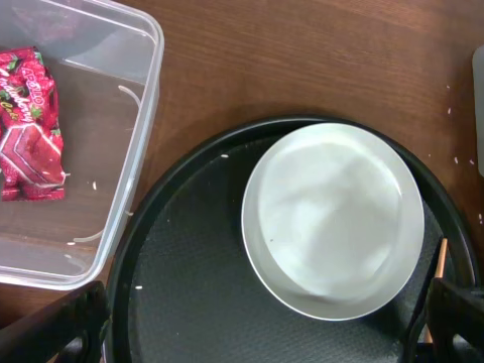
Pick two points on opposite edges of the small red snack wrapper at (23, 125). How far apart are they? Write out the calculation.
True span: about 12.9 cm
Endpoints: (3, 52), (44, 198)
Span in the image = sqrt((44 - 3)^2 + (198 - 52)^2) = 152 px
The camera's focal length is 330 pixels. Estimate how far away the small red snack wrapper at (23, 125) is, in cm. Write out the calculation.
Distance from the camera = focal length * true span / span in the image = 330 * 12.9 / 152 = 28.0 cm
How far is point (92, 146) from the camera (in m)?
0.294
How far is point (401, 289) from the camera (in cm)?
33.9
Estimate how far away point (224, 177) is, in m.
0.314
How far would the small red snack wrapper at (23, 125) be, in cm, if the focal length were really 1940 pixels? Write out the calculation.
Distance from the camera = focal length * true span / span in the image = 1940 * 12.9 / 152 = 164.6 cm
